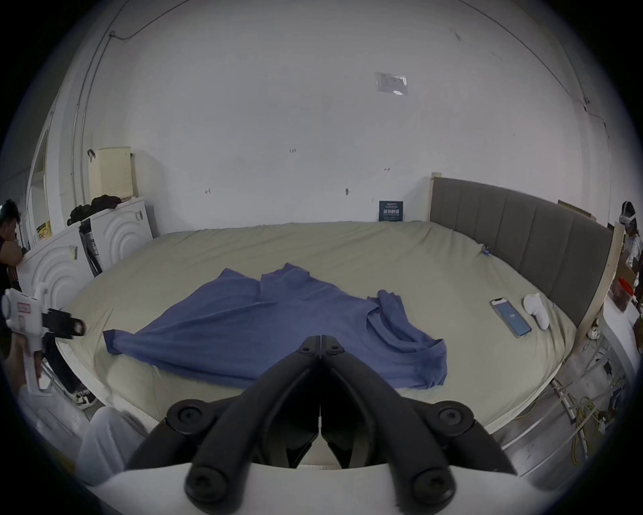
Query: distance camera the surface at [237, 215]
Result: 123.9 cm
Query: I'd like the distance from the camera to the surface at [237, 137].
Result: 101.8 cm
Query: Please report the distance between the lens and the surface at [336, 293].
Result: 47.0 cm
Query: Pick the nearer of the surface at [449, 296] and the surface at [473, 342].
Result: the surface at [473, 342]
